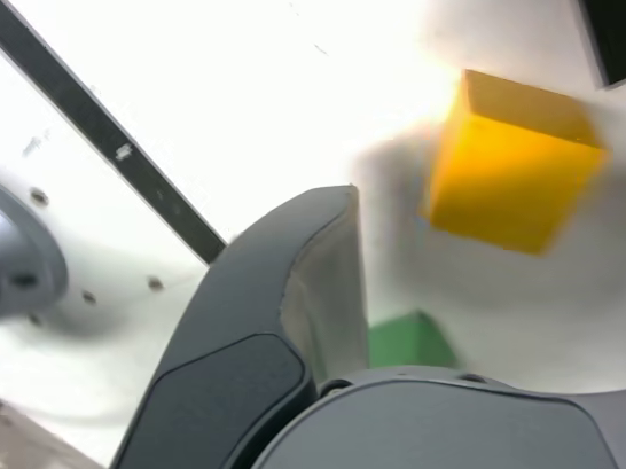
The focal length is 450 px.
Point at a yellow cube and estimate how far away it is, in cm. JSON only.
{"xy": [510, 169], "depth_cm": 12.8}
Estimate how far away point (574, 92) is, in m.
0.15
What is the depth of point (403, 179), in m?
0.18
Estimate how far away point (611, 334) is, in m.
0.21
